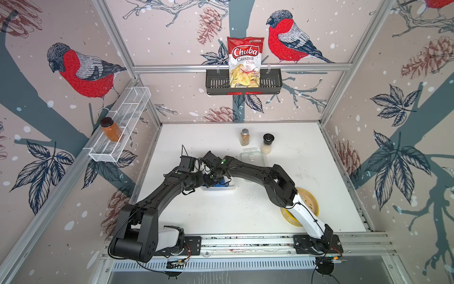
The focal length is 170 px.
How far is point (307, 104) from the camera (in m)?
1.19
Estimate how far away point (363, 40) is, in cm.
84.1
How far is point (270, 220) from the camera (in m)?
0.82
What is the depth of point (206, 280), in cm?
67.1
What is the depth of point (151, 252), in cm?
44.1
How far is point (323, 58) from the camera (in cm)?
94.7
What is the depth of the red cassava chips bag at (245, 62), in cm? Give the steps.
Real span ≈ 25.0 cm
Edges: (245, 36), (245, 87)
Span in the image = 87 - 36 = 51 px
Distance = focal length × real span / span in the image = 170 × 25.0 / 51 = 83.3 cm
